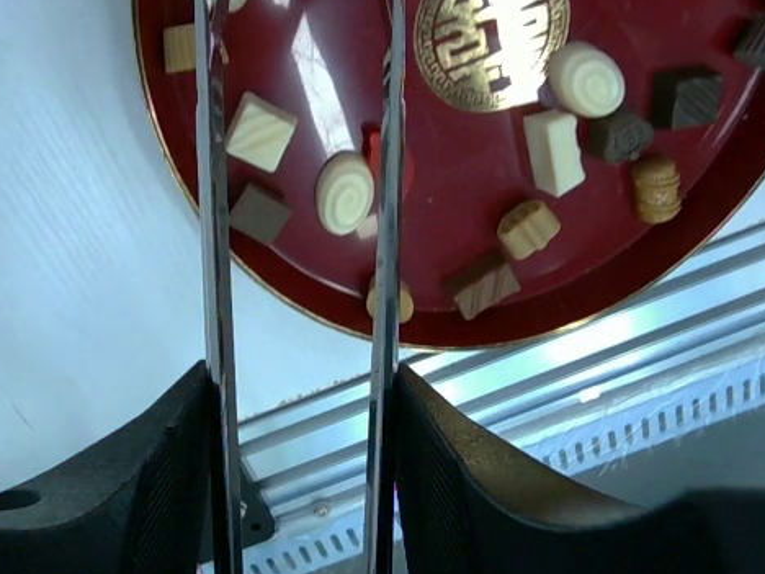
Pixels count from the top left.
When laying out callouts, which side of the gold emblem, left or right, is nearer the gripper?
Left.
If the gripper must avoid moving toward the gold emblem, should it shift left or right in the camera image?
Left.
